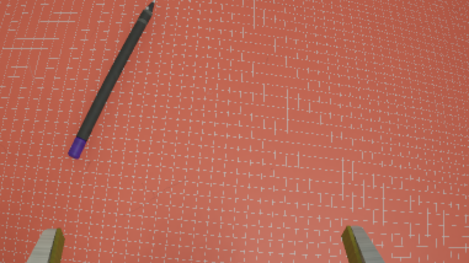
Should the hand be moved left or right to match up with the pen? left
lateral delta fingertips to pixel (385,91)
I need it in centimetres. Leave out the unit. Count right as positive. 14.7
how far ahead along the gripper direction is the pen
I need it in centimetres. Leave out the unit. 14.5
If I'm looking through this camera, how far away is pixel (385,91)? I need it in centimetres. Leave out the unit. 25.5
